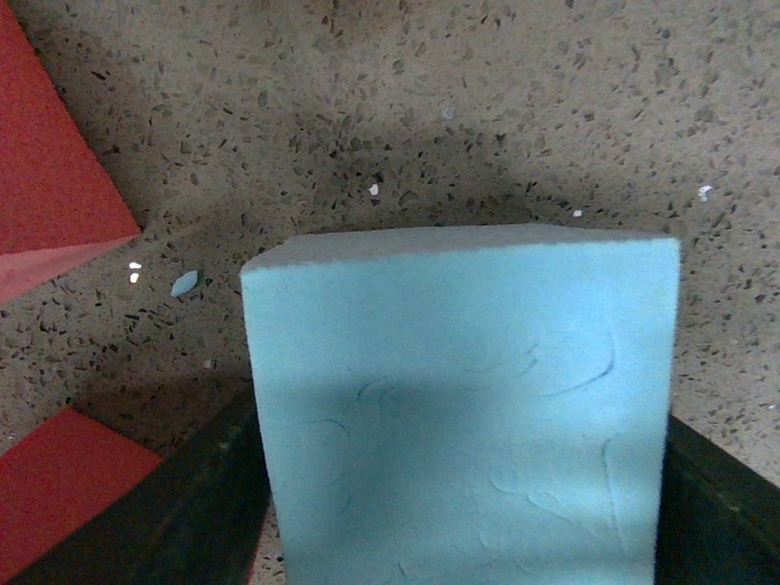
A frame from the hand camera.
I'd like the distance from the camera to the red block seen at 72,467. 102 millimetres
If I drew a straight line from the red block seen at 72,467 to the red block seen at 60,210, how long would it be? 55 millimetres
